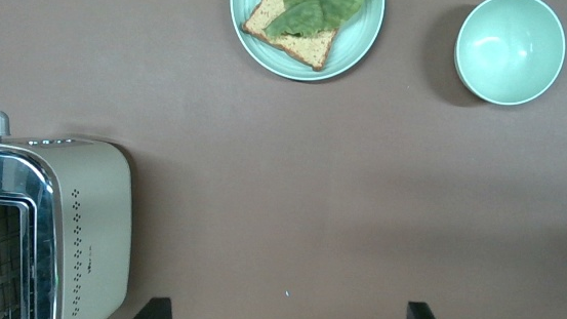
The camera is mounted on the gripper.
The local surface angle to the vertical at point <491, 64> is 86°.
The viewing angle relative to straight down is 6°.
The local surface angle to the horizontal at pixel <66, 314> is 85°.
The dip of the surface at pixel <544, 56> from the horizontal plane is 55°.
